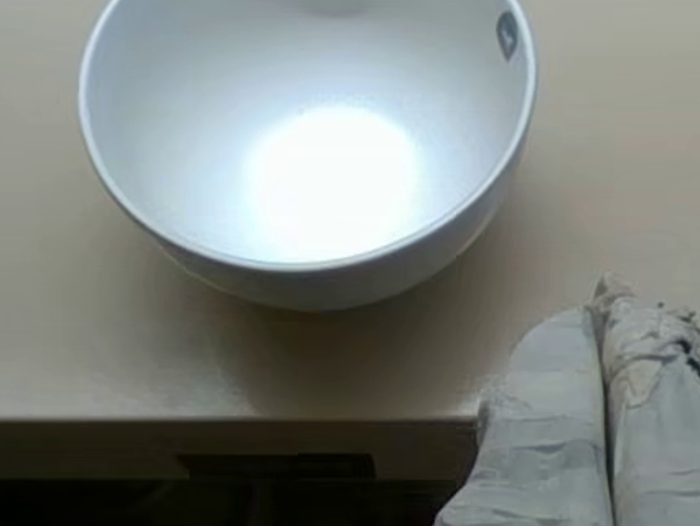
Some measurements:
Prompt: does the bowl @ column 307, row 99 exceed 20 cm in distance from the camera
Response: Yes.

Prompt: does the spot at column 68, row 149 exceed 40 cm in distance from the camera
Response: No.

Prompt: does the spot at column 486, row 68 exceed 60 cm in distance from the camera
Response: No.

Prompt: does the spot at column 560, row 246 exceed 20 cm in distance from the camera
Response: Yes.

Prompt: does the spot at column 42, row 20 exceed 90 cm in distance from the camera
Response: No.

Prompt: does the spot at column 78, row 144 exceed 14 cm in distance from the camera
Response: Yes.

